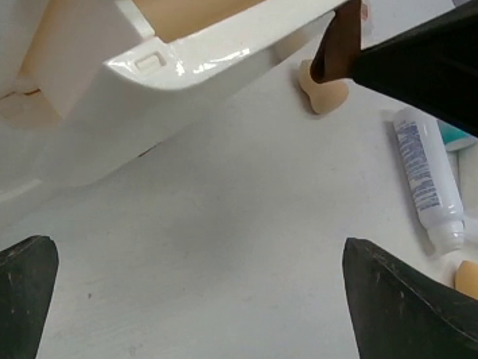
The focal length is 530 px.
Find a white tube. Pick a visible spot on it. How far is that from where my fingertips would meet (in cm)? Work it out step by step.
Where the fingertips would meet: pixel (197, 249), depth ≈ 14.9 cm
White tube: pixel (434, 192), depth ≈ 52.8 cm
Forward = object depth − fingertip depth = 52.8 − 14.9 = 37.9 cm
Right of the fingertips ≈ 22.4 cm
Down from the fingertips ≈ -1.5 cm
Total distance = √(forward² + right² + down²) = √(37.9² + 22.4² + (-1.5)²) = 44.1 cm
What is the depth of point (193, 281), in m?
0.384
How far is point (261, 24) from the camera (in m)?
0.166
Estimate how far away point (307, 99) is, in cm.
52.5
